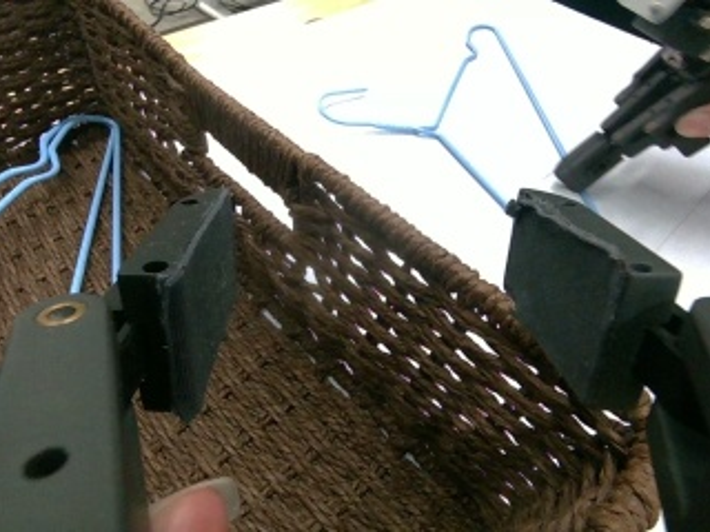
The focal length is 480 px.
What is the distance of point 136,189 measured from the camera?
319 millimetres

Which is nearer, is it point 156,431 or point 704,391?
point 704,391

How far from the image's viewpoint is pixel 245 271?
276 mm

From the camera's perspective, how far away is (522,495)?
18.0 centimetres

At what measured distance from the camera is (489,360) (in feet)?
0.518

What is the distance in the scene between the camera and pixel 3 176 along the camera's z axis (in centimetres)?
27.3

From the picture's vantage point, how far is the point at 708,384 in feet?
0.210

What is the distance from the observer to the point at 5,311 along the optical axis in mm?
251

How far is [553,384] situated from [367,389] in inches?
4.17

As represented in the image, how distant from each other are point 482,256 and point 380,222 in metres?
0.166

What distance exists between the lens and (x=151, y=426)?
22.2 cm

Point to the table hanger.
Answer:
(429, 131)

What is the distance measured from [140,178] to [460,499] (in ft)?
0.917

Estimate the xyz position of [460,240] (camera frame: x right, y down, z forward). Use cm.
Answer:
(7.0, -1.7, 32.3)

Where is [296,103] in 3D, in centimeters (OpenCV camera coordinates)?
(-5.0, -13.8, 40.6)

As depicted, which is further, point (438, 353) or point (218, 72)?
point (218, 72)

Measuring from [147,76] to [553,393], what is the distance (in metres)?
0.248

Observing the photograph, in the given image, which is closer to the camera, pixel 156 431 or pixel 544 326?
pixel 544 326
